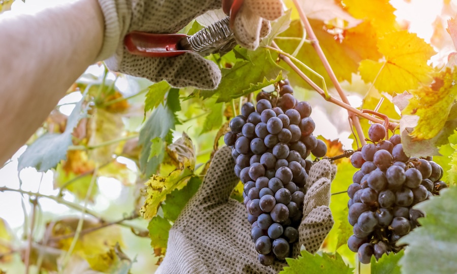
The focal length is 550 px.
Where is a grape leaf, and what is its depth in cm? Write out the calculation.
Pixel: (332, 49)
Edge pixels: (284, 50), (375, 47)
Span in the image = √((375 − 284)² + (50 − 47)²) = 91 px
Actual span ≈ 10.8 cm
Distance = focal length × actual span / span in the image = 550 × 10.8 / 91 = 65.3 cm
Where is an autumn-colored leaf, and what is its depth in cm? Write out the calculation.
Pixel: (399, 63)
Edge pixels: (364, 80), (430, 46)
Span in the image = √((430 − 364)² + (80 − 46)²) = 74 px
Actual span ≈ 7.8 cm
Distance = focal length × actual span / span in the image = 550 × 7.8 / 74 = 58.0 cm
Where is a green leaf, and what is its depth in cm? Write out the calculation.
Pixel: (158, 130)
Edge pixels: (142, 173), (175, 89)
Span in the image = √((175 − 142)² + (173 − 89)²) = 90 px
Actual span ≈ 10.9 cm
Distance = focal length × actual span / span in the image = 550 × 10.9 / 90 = 66.6 cm
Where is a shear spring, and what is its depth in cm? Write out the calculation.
Pixel: (211, 39)
Edge pixels: (182, 47), (232, 33)
Span in the image = √((232 − 182)² + (47 − 33)²) = 52 px
Actual span ≈ 4.7 cm
Distance = focal length × actual span / span in the image = 550 × 4.7 / 52 = 49.7 cm
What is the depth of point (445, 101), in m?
0.472
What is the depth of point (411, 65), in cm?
57.8
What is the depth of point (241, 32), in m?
0.454
